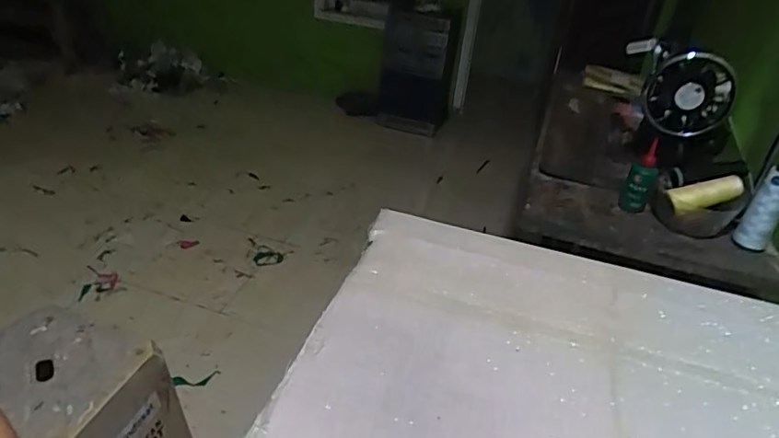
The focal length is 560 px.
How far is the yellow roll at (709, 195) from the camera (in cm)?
85.6
